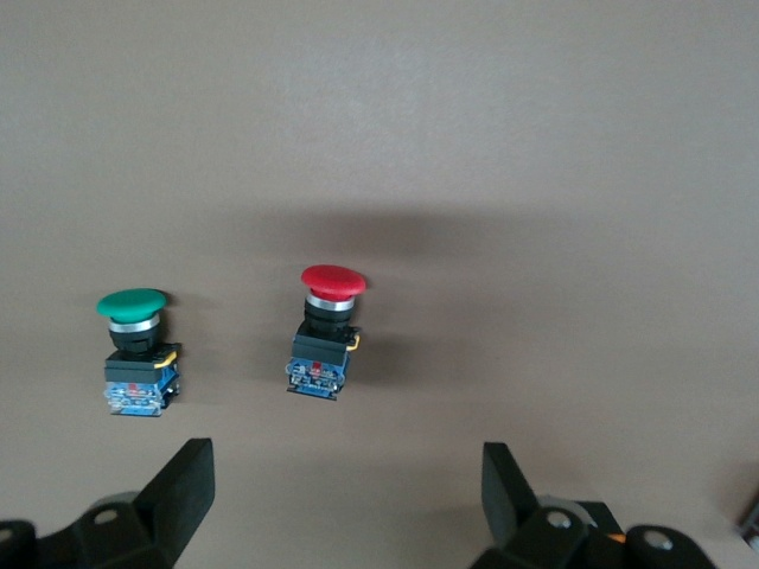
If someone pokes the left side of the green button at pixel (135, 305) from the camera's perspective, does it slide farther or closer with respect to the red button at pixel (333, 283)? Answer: Closer
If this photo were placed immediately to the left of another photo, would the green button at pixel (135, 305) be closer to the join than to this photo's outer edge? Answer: No
